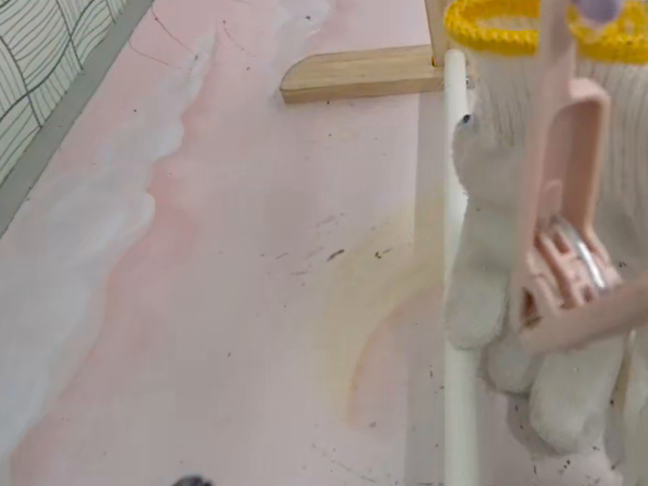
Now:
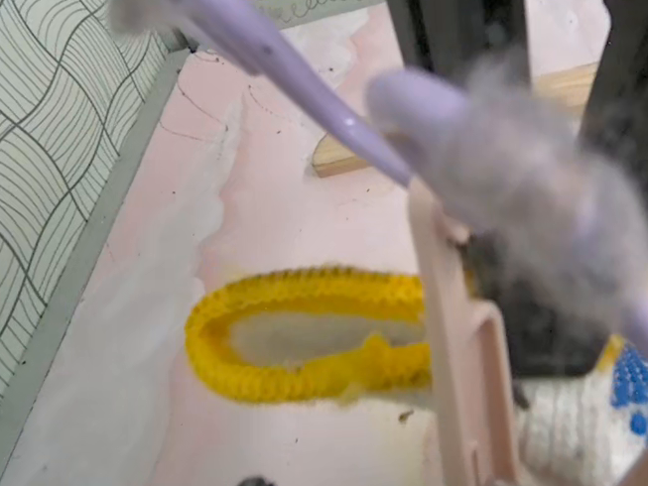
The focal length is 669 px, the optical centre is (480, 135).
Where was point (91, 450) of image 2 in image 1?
[21, 340]
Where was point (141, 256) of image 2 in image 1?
[94, 165]
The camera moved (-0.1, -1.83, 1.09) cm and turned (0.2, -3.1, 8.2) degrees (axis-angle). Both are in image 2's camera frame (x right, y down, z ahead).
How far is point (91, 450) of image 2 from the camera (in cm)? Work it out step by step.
Match in image 1: (21, 340)
Lens distortion: small, but non-square pixels can throw off triangulation
Estimated depth ~ 31.0 cm
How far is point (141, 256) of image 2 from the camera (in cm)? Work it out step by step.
Match in image 1: (94, 165)
Lens distortion: small, but non-square pixels can throw off triangulation
Estimated depth ~ 40.2 cm
